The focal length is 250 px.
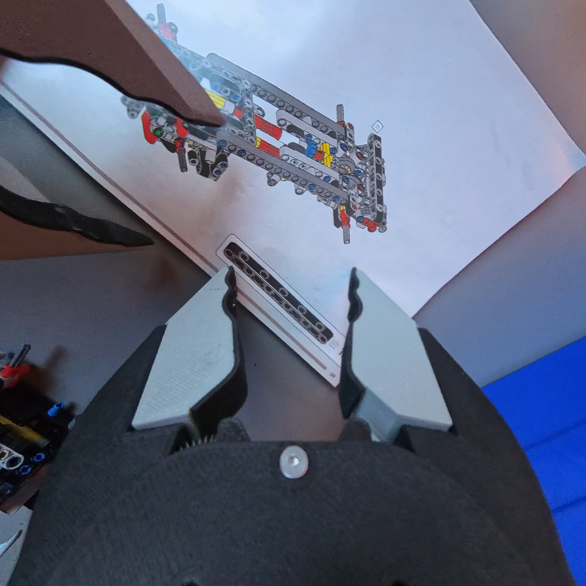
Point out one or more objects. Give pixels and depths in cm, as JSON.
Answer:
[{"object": "printed black beam", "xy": [276, 294], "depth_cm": 15.5}]

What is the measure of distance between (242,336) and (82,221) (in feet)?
0.331

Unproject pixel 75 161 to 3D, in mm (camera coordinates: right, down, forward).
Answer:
(-123, -74, 139)

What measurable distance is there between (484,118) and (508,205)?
5.1cm

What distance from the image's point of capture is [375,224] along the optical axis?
0.147m

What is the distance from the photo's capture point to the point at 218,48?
0.407ft

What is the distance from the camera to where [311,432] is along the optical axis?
7.13 inches

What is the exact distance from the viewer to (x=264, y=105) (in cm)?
13.1

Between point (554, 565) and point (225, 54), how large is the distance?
0.663 ft

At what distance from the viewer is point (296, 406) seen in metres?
0.176

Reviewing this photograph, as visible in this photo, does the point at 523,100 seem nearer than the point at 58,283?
Yes

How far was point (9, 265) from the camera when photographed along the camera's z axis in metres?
0.150

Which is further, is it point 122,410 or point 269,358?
point 269,358

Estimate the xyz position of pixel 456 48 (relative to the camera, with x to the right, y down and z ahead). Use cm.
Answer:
(8.4, -12.6, 12.7)

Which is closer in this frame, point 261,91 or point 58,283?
point 261,91

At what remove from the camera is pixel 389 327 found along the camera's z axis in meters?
0.090

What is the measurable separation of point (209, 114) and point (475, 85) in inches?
5.50

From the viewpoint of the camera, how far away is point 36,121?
131 mm
